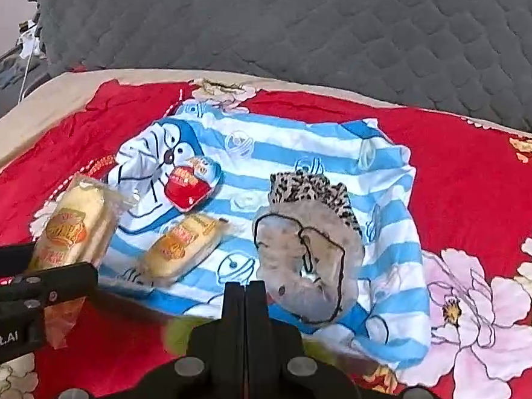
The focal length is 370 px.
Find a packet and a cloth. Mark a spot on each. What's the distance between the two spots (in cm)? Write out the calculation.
Packet: at (194, 236), depth ≈ 34.3 cm
Cloth: at (386, 326), depth ≈ 23.9 cm
Offset in the image plane ≈ 15.8 cm
Depth offset = 34.3 − 23.9 = 10.4 cm
Straight-line distance = √(offset in the image plane² + depth offset²) = √(15.8² + 10.4²) = 18.9 cm
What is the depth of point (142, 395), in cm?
6.9
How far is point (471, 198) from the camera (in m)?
0.365
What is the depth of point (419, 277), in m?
0.254
